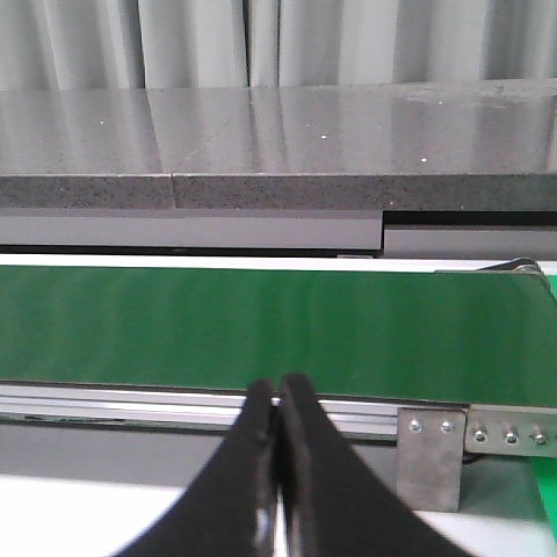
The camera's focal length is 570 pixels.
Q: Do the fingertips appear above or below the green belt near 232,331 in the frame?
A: below
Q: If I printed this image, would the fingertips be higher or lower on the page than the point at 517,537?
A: higher
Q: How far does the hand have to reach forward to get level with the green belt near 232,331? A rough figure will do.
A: 23 cm
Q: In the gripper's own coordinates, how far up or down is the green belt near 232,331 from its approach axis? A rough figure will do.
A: 9 cm down
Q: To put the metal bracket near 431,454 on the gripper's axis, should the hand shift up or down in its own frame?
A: down
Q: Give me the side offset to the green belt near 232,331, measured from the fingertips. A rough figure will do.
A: 3 cm left
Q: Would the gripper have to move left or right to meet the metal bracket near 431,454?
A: right
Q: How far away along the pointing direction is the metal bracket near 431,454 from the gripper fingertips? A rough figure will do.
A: 14 cm
